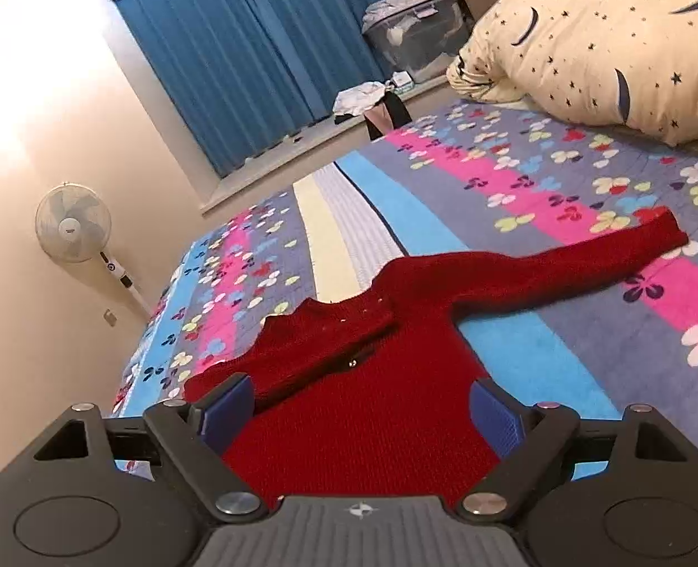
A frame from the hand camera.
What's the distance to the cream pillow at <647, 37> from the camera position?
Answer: 0.56 meters.
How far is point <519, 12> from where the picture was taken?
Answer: 1.01 meters.
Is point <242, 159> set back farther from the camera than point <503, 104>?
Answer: Yep.
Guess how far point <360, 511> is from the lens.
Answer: 0.06 meters.
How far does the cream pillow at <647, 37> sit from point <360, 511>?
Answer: 0.93 meters.
